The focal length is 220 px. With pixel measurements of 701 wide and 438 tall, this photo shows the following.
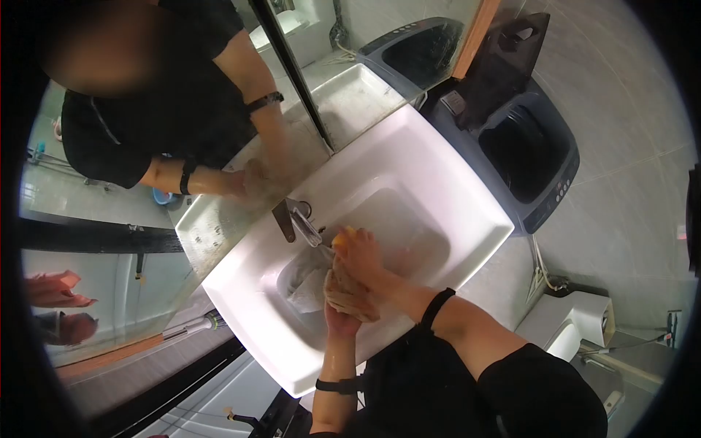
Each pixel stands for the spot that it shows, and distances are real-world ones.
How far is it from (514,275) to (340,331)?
53.79 inches

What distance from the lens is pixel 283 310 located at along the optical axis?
572 millimetres

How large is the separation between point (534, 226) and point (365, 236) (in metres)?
0.500

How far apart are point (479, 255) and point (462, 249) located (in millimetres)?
54

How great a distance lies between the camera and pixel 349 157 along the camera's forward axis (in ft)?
1.872

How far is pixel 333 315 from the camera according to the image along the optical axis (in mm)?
442

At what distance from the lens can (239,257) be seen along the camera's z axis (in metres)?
0.550

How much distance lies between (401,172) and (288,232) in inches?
12.89

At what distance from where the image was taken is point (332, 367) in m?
0.390

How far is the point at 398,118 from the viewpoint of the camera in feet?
1.828

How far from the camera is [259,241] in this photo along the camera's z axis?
1.810 ft

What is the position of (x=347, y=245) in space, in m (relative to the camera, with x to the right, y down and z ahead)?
(-0.033, 0.057, 0.499)

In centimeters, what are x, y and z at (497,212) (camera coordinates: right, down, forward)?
(36.2, -2.0, 52.4)

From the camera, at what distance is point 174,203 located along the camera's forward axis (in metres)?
1.370

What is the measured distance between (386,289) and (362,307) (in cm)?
6.3

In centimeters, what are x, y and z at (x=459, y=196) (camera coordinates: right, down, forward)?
(24.9, -5.9, 53.8)

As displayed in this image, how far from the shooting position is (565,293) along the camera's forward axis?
3.404ft
